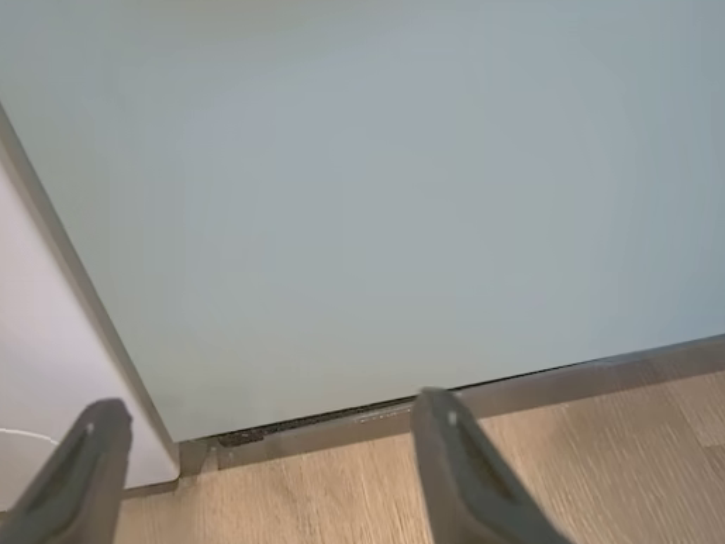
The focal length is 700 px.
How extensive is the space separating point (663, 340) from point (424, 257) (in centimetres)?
20.7

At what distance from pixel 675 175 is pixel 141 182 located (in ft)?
0.85

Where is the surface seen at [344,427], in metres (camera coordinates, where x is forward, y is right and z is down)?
(0.535, -0.013, 0.123)

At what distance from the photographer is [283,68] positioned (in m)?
0.27

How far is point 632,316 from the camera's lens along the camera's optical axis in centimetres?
44.6

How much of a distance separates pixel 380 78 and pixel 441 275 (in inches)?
5.07

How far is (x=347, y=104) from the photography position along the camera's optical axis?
0.941 feet

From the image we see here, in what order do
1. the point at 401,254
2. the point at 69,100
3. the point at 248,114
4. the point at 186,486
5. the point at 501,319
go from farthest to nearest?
the point at 186,486 → the point at 501,319 → the point at 401,254 → the point at 248,114 → the point at 69,100

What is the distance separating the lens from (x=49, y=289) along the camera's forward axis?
1.053 feet

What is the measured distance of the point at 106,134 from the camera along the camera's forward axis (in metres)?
0.27

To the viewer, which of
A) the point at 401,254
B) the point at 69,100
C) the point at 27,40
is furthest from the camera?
the point at 401,254

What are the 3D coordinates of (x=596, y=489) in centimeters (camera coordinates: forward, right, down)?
(49.9, 16.7, 15.6)

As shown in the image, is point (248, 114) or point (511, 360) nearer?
point (248, 114)

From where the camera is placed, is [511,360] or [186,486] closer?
[511,360]

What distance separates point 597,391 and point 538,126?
30.5 centimetres

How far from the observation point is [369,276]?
36.5cm

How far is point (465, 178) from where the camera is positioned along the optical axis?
33.1cm

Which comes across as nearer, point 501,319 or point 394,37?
point 394,37

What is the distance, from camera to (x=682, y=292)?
1.441 ft

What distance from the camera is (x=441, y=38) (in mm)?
275

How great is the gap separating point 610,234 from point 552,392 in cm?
21.0

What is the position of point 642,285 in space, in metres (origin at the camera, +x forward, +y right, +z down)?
(0.423, 0.164, 0.009)

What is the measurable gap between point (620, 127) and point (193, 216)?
19.7cm
